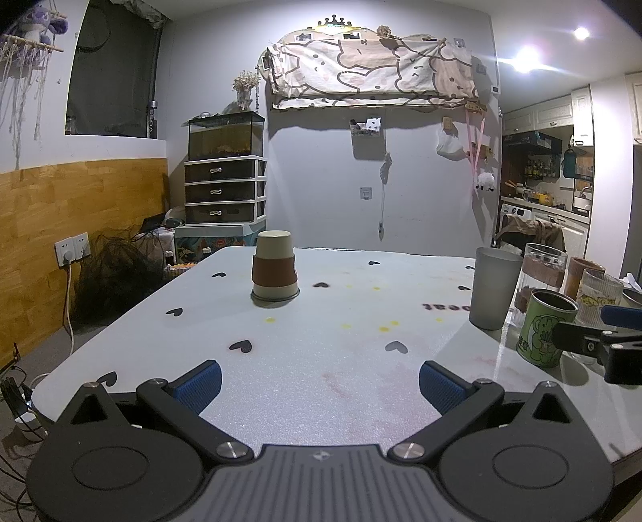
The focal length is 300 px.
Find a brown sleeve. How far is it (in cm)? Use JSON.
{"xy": [274, 270], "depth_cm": 46.6}
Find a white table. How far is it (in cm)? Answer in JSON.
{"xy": [329, 361], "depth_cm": 32.6}
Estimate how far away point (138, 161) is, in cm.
105.4
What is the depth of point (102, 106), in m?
0.806
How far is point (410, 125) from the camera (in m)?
1.130
